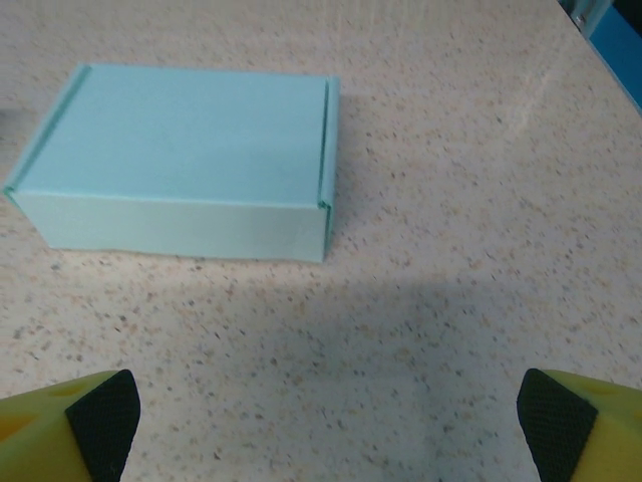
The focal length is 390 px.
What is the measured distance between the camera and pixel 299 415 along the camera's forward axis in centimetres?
17.1

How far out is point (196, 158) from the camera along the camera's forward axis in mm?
192

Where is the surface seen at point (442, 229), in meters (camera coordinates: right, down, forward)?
(0.070, -0.009, 0.228)

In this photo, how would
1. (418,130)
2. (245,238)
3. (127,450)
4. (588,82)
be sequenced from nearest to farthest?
(127,450)
(245,238)
(418,130)
(588,82)

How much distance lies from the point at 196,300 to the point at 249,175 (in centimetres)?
6.9

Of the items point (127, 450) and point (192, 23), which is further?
point (192, 23)

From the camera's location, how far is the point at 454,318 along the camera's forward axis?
198 mm

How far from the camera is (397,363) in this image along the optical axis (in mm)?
185

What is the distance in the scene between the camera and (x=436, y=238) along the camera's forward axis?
0.737 feet

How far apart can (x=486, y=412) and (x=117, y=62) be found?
34.3 centimetres

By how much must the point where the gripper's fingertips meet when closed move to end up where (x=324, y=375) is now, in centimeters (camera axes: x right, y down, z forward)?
(0.0, 2.5, 8.8)

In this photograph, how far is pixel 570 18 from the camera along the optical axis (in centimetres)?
40.2

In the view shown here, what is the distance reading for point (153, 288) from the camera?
0.201 meters

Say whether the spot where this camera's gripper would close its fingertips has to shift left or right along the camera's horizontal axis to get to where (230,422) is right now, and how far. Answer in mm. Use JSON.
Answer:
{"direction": "left", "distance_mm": 41}

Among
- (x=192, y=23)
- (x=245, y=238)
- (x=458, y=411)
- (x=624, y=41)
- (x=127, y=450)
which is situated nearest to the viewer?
(x=127, y=450)

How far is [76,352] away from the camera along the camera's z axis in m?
0.181

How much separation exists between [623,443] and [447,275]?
0.497 ft

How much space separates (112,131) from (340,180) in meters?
0.129

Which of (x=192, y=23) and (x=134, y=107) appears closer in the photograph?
(x=134, y=107)

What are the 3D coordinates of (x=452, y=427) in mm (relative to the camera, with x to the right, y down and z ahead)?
(57, 80, 171)

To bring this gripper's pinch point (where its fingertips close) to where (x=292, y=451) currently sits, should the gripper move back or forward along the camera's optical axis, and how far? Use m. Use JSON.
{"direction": "forward", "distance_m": 0.070}

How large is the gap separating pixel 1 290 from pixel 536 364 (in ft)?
0.877

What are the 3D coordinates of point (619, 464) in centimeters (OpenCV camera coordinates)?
(4.8, 3.6, 6.3)

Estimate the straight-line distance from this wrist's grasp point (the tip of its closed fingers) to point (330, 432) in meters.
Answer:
0.088

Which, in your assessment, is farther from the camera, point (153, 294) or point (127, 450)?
point (153, 294)

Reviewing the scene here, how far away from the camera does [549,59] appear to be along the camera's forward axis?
1.081 feet

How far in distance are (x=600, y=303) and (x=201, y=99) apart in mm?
242
